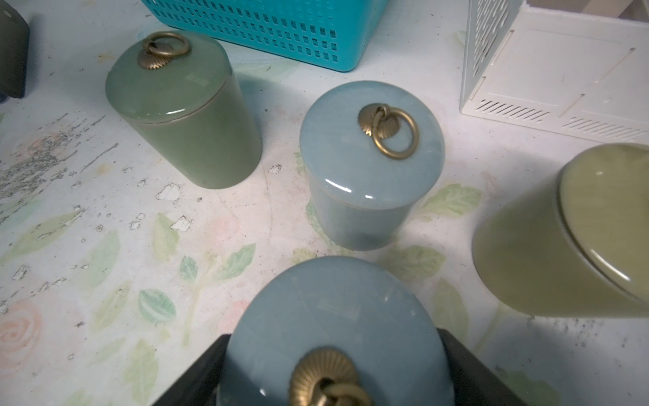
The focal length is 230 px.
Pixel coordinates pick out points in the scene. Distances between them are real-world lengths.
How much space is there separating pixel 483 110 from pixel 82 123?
43.5cm

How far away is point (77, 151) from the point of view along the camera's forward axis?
0.782ft

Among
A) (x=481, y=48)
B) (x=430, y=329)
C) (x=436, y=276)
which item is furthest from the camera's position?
(x=481, y=48)

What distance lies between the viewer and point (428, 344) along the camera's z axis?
7.3cm

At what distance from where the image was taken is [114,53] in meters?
0.30

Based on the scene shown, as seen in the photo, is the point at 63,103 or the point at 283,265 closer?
the point at 283,265

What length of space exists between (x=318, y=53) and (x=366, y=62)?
0.201 feet

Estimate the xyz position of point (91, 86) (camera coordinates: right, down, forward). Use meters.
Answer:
(-0.286, -0.139, 0.276)

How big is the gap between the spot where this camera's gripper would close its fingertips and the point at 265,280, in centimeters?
10.0

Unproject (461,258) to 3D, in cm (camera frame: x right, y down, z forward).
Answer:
(10.9, 3.7, 18.5)

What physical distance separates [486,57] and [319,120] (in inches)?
7.59

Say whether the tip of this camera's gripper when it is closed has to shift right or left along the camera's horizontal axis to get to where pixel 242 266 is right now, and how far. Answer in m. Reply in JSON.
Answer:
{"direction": "left", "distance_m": 0.070}

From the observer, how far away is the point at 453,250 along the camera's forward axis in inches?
7.37

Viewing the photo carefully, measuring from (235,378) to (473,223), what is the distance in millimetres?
203

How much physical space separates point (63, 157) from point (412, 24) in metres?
0.43

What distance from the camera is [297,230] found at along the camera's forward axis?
0.648 ft

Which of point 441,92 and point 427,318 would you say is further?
point 441,92

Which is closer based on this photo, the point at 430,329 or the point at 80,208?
the point at 430,329

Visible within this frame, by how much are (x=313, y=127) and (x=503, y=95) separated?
209 mm

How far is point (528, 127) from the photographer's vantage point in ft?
0.76

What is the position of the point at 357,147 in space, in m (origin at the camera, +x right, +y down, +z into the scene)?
(0.015, -0.029, 0.114)

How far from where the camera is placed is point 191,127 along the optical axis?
14.8 centimetres

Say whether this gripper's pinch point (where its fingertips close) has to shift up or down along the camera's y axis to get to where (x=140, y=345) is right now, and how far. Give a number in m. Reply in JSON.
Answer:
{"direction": "down", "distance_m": 0.043}

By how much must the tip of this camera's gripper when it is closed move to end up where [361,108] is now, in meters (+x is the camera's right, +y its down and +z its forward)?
(0.018, -0.100, 0.025)

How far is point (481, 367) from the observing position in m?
0.07

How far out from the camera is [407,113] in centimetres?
11.6

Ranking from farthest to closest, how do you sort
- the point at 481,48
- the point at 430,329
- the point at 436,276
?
1. the point at 481,48
2. the point at 436,276
3. the point at 430,329
